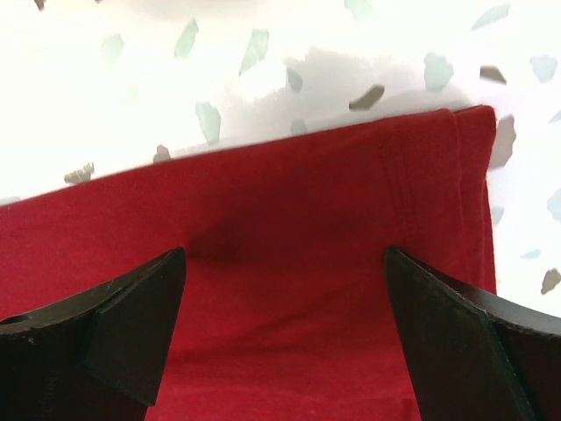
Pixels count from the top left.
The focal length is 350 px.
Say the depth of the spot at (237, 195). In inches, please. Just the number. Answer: 5.7
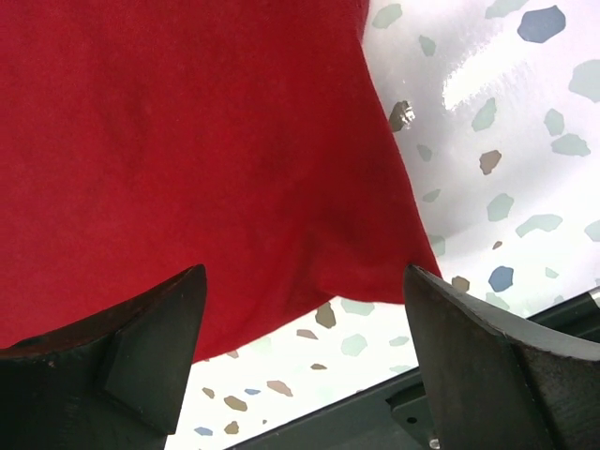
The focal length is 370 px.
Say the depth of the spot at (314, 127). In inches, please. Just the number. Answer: 6.4
